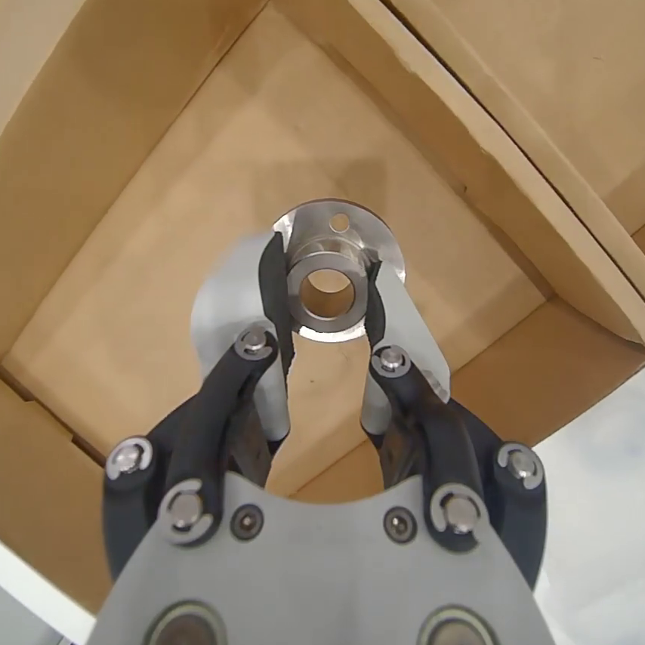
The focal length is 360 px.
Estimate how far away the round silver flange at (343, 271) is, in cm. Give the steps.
True size ≈ 5.3 cm
Edges: (329, 199), (357, 336)
Apparent size = √((357 − 329)² + (336 − 199)²) = 140 px
Distance = focal length × true size / apparent size = 360 × 5.3 / 140 = 13.6 cm
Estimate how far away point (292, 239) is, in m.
0.135
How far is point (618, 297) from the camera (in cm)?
11.7
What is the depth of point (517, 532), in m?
0.061
